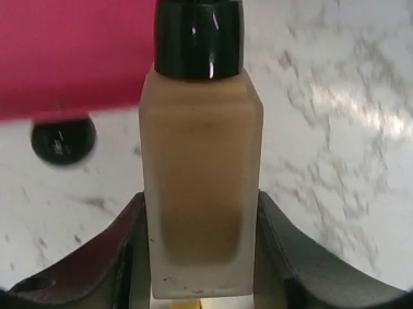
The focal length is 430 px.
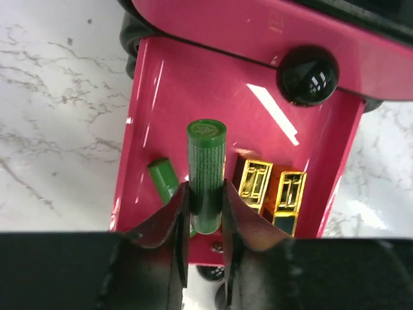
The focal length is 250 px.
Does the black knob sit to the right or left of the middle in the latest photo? Right.
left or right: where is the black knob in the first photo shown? Left.
